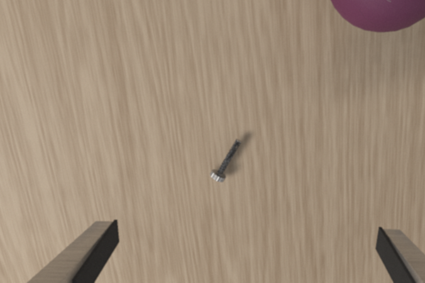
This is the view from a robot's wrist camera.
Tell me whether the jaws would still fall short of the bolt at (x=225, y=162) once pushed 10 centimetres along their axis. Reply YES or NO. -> NO
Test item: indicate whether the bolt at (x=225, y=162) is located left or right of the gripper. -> Left
